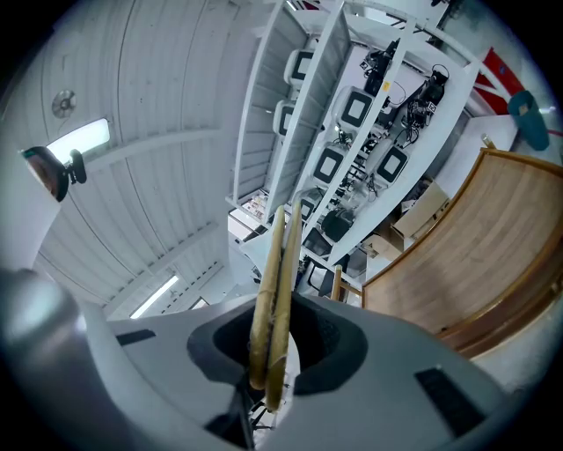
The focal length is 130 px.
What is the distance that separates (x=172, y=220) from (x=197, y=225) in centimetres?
62.1

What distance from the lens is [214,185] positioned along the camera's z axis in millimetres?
2329

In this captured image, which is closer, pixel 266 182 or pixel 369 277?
pixel 369 277

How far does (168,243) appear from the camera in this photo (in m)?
2.04

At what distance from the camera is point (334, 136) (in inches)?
45.35

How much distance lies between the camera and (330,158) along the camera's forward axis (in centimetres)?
84.4

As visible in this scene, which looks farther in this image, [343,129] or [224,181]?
[224,181]

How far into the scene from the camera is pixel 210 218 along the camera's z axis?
2.79m

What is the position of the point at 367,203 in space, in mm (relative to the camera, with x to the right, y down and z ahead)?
(817, -242, 1109)

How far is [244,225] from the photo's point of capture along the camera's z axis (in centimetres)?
585.9

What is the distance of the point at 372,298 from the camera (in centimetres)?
39.9

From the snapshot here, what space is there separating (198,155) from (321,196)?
1.88 metres

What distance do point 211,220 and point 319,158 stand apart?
107.90 inches

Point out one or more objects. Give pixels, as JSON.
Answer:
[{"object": "slippers", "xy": [280, 264]}]

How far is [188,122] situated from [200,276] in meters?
3.94

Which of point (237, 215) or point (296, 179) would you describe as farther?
point (237, 215)

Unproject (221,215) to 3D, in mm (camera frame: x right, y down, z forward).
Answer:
(-1327, -323, 2851)

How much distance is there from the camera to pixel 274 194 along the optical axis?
1142 mm
